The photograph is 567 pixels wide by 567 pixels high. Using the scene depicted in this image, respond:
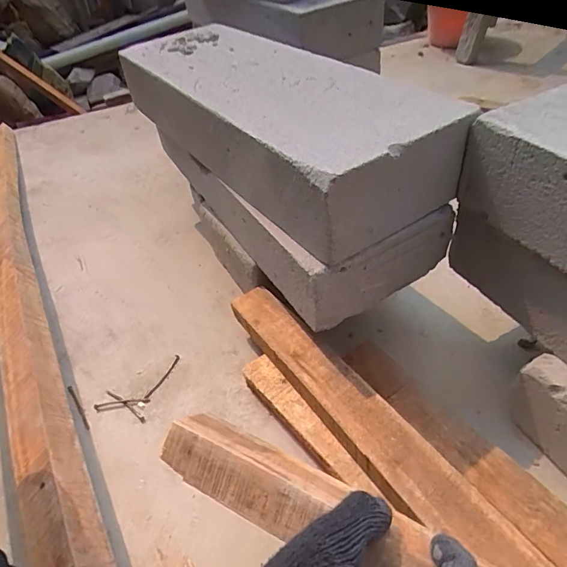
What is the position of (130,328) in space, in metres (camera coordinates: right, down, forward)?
(-0.249, 0.072, 0.701)

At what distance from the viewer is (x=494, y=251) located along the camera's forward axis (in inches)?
18.94

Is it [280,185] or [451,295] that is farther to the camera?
[451,295]

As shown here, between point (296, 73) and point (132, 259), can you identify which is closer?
point (296, 73)

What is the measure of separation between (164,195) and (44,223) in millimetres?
274

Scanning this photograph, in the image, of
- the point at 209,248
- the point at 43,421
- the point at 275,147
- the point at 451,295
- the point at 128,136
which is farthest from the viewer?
the point at 128,136

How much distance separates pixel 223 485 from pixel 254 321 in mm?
286

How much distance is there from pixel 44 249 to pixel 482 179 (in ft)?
2.763

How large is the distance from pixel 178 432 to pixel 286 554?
120 mm

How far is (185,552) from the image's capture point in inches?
17.64

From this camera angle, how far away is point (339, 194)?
38.8cm

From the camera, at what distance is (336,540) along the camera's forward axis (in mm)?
250

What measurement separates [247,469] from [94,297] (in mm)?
576

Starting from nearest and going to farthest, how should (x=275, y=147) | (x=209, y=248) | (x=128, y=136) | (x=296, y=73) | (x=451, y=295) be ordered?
(x=275, y=147) < (x=296, y=73) < (x=451, y=295) < (x=209, y=248) < (x=128, y=136)

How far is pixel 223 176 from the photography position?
590mm

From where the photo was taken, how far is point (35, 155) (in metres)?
1.299

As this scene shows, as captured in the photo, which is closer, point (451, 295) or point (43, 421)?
point (43, 421)

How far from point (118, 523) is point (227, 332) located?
283 mm

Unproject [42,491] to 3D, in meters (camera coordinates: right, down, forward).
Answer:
(-0.240, 0.207, 0.431)

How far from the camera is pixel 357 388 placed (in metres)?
0.474

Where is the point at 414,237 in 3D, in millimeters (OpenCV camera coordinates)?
(145, -51, 481)

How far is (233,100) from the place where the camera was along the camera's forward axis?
1.785ft

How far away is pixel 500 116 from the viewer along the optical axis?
0.454m
